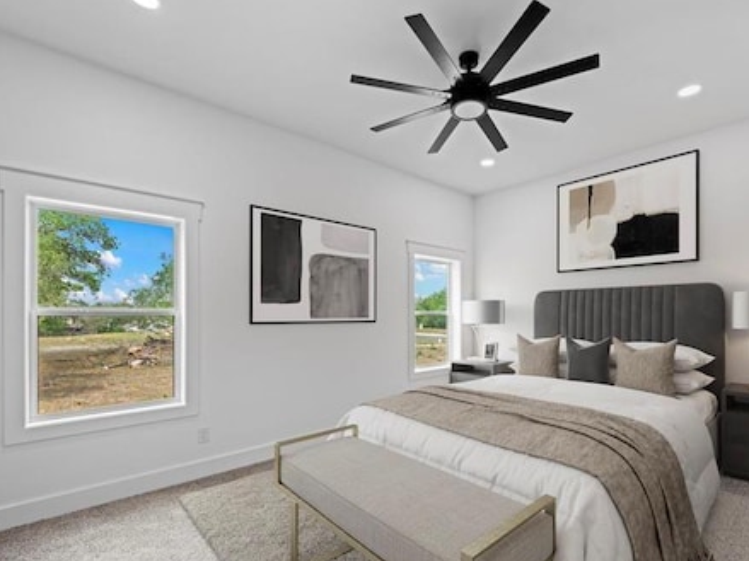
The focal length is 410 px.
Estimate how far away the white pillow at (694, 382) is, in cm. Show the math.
Edge pixels: (674, 385), (714, 379)
True size ≈ 30.8 cm
Size in the image = √((714 − 674)² + (385 − 379)²) = 40 px
Depth = focal length × true size / size in the image = 410 × 30.8 / 40 = 315.7 cm
